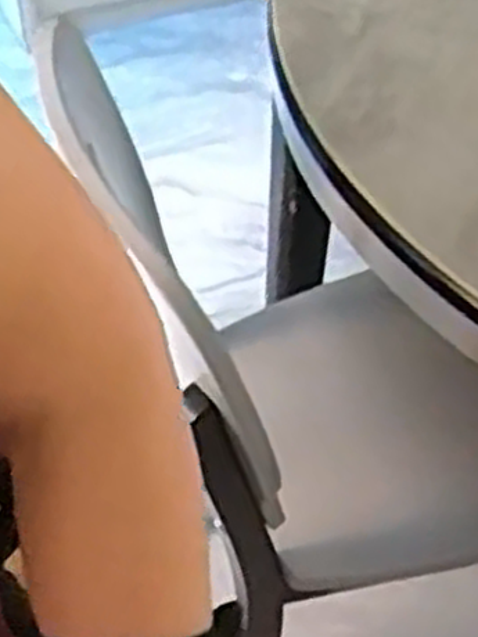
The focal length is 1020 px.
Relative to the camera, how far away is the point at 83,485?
1.029ft

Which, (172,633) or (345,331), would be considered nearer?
(172,633)

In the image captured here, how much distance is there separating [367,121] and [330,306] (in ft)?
1.134

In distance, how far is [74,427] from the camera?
30.5 cm

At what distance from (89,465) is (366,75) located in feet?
2.514

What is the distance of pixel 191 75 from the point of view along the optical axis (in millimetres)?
2333

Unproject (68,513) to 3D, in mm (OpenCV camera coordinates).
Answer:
(-53, 61, 320)

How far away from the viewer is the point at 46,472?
0.318 meters

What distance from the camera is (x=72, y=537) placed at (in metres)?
0.323

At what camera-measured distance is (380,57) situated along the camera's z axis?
1.028m

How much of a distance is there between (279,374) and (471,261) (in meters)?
0.408

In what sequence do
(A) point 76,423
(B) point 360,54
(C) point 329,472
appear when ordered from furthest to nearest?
(C) point 329,472, (B) point 360,54, (A) point 76,423

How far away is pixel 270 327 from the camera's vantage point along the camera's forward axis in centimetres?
127.4

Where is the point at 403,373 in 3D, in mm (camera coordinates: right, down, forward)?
(189, 63, 1162)

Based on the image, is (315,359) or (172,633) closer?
(172,633)

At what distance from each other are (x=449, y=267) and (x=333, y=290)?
0.430m

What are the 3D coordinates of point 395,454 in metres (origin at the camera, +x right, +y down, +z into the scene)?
(0.174, 0.152, 1.122)

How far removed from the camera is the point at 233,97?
7.497 feet

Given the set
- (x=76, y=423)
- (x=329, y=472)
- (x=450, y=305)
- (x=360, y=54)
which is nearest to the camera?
(x=76, y=423)

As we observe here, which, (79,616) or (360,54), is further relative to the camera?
(360,54)

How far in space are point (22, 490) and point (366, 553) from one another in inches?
31.01

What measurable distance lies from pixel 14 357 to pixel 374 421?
35.08 inches

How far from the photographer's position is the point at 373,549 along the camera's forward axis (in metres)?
1.063
